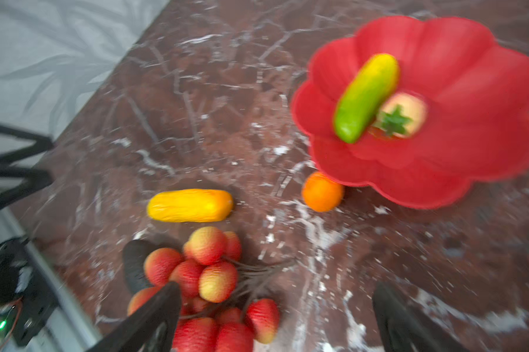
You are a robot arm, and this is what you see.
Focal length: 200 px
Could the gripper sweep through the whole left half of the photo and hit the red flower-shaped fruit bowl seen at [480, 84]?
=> No.
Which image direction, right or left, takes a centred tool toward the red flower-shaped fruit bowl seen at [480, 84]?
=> Right.
